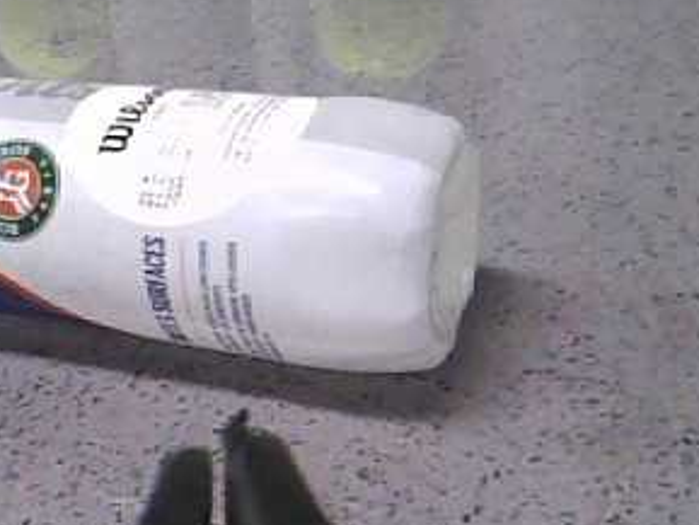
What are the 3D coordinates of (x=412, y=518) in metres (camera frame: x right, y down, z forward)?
(0.014, 0.060, 0.289)

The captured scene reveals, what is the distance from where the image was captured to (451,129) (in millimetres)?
310

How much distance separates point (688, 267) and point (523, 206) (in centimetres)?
5.8

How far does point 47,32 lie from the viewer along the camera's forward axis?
0.571 metres

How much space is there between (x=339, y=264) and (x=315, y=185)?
0.067 ft

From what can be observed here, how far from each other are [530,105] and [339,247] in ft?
0.639

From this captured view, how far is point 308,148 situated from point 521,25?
0.257 metres

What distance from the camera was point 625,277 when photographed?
14.41 inches

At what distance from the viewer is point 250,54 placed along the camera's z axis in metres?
0.529

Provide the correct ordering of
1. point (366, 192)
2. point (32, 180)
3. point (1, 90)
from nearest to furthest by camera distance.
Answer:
point (366, 192) < point (32, 180) < point (1, 90)

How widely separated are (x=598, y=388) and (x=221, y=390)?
10.0cm

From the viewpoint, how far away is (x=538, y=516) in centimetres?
28.8

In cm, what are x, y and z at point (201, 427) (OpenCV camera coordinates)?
(-4.0, 4.4, 32.0)

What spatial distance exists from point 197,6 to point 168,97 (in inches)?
10.87

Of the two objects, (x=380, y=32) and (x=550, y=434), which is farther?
(x=380, y=32)

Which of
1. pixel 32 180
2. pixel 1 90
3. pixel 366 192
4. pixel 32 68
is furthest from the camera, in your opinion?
pixel 32 68

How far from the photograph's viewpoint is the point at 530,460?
0.304 m

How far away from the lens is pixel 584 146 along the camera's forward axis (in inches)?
17.09

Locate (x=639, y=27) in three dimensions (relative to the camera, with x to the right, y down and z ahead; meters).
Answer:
(0.121, -0.099, 0.517)

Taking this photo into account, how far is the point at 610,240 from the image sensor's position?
15.06 inches

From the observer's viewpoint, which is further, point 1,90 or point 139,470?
point 1,90

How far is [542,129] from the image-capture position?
44.8cm

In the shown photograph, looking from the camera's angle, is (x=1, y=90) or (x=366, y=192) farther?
(x=1, y=90)
